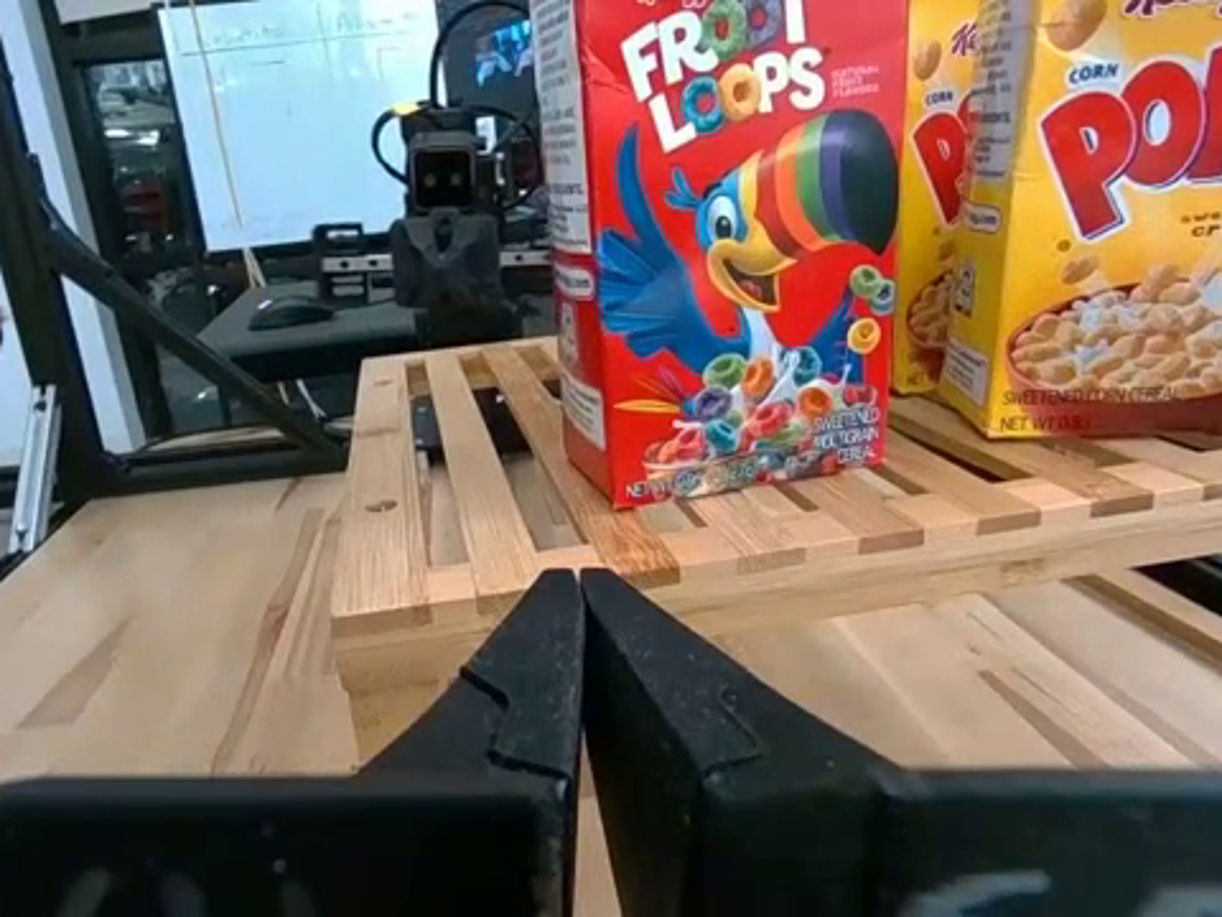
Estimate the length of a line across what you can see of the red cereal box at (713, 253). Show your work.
Actual span ≈ 7.7 cm
Edge pixels: (556, 253), (889, 253)
Span in pixels = 889 - 556 = 333 px
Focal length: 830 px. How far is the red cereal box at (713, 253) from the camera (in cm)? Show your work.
Depth = focal length * actual span / span in pixels = 830 * 7.7 / 333 = 19.2 cm
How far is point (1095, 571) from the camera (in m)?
0.187
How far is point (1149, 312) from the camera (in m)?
0.200
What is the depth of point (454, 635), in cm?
17.0
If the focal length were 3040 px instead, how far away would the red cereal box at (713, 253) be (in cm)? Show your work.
Depth = focal length * actual span / span in pixels = 3040 * 7.7 / 333 = 70.3 cm
